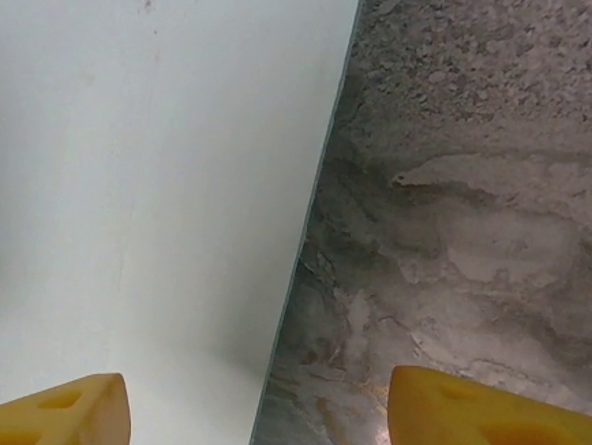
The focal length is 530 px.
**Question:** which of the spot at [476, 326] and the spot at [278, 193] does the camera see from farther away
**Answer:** the spot at [476, 326]

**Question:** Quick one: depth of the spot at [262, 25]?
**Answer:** approximately 3.6 inches

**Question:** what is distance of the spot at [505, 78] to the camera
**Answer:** approximately 4.3 inches

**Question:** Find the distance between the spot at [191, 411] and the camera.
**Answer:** approximately 4.3 inches

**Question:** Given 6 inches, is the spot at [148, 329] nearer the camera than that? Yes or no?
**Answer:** yes

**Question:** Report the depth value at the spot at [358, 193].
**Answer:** approximately 5.1 inches

